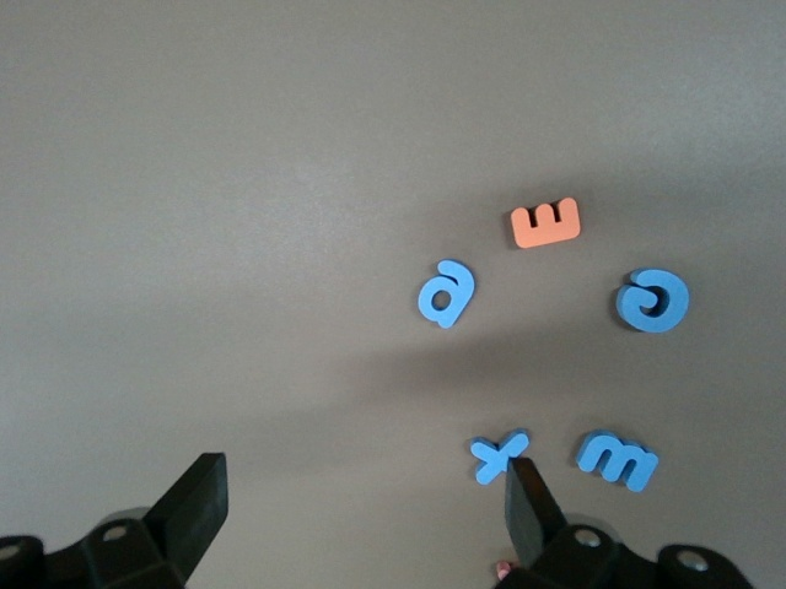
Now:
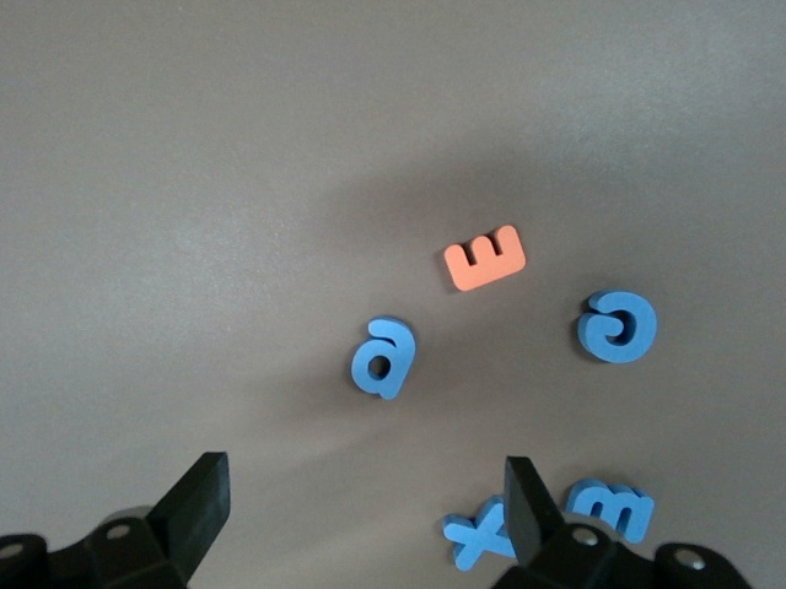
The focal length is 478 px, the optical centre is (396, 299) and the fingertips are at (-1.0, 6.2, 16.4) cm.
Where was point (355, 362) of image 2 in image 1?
[422, 293]
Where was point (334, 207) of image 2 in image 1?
[427, 164]
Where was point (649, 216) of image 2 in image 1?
[699, 208]
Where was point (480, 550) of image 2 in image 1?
[499, 470]
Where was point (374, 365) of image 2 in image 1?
[438, 298]
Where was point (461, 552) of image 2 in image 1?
[482, 468]
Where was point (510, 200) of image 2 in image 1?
[576, 177]
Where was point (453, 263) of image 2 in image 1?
[518, 223]
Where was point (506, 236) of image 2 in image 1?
[567, 207]
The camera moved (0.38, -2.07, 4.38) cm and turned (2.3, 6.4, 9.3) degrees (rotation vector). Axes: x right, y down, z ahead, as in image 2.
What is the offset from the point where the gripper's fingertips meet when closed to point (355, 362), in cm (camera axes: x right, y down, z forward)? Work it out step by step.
Match in image 1: (422, 293)
Lens distortion: small
With the camera's turn undone = (422, 293) rotated by (-2.3, -6.4, -9.3) degrees = (369, 312)
Shift in y = 312 - 362 = -50 px
Pixels from centre = 312 - 299 = 13 px
Depth = (focal length · move down - pixels from centre · move ahead) / shift = (478 · (-2.07) - 13 · 4.38) / (-50) = (-989.46 - 56.94) / (-50) = -1046.4 / (-50) = 20.9 cm
Right of the camera = (x - centre x) · depth / focal length = (355 - 396) · 20.9 / 478 = -1.8 cm
Down from the camera = (y - centre y) · depth / focal length = (362 - 299) · 20.9 / 478 = 2.8 cm
From the fingertips = (right, down, depth) - fingertips = (-1.8, 2.8, 20.9) - (-1.0, 6.2, 16.4) = (-0.8, -3.4, 4.5) cm
Would closing now pinch that exact spot? no
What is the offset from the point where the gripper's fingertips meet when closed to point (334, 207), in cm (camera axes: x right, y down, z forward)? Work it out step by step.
Match in image 1: (427, 164)
Lens distortion: small, but there's too little parallax to triangulate reliably
Depth by eye ≈ 20.5 cm
Right of the camera = (x - centre x) · depth / focal length = (334 - 396) · 20.5 / 478 = -2.7 cm
Down from the camera = (y - centre y) · depth / focal length = (207 - 299) · 20.5 / 478 = -3.9 cm
From the fingertips = (right, down, depth) - fingertips = (-2.7, -3.9, 20.5) - (-1.0, 6.2, 16.4) = (-1.7, -10.1, 4.1) cm
Would closing now pinch that exact spot? no
